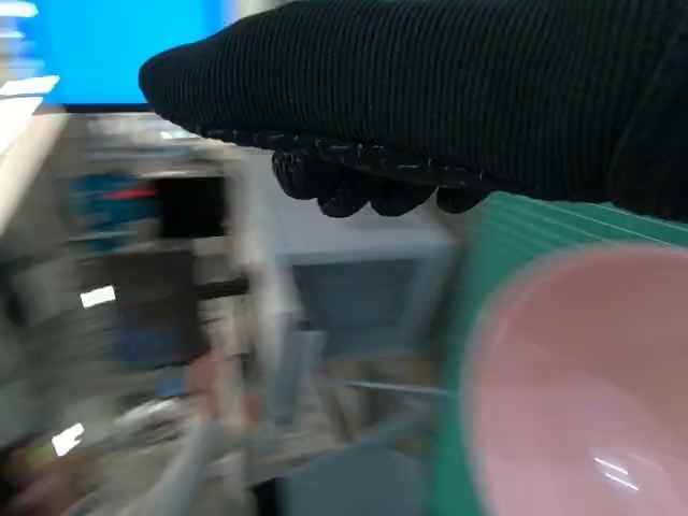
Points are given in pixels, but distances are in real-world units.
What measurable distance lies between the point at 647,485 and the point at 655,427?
2.1 centimetres

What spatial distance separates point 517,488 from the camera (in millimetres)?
182

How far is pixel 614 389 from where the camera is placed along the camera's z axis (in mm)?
164

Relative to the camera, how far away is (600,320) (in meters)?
0.160

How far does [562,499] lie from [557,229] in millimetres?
236

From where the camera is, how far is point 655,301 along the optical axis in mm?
143

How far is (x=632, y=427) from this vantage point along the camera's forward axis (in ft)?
0.532

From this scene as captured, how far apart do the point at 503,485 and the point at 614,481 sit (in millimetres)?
42

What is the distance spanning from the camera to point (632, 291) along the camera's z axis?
0.147m

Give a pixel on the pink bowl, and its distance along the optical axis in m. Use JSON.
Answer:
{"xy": [581, 376], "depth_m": 0.171}

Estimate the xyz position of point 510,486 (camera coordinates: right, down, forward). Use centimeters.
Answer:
(7.1, 9.8, 18.4)

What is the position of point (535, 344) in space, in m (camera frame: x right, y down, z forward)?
(0.080, 0.037, 0.179)

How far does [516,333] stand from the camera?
7.10 inches

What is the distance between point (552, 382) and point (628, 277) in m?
0.057

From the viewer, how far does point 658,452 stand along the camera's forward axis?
15.6 cm
